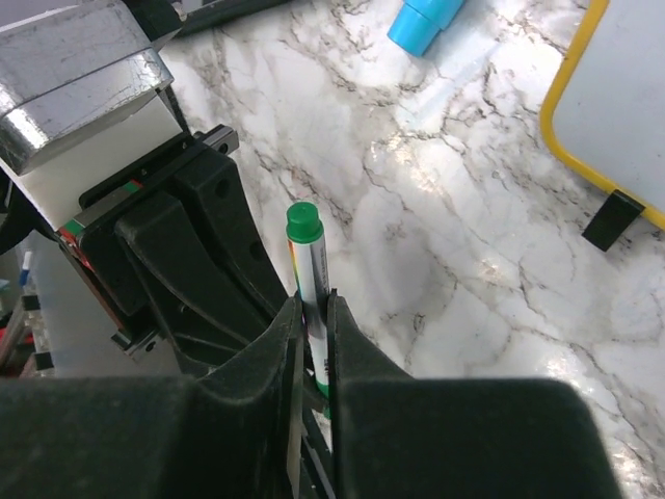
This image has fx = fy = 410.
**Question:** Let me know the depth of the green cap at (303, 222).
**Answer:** Its depth is about 12.0 centimetres.

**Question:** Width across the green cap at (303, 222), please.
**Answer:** My estimate is 1.0 centimetres.

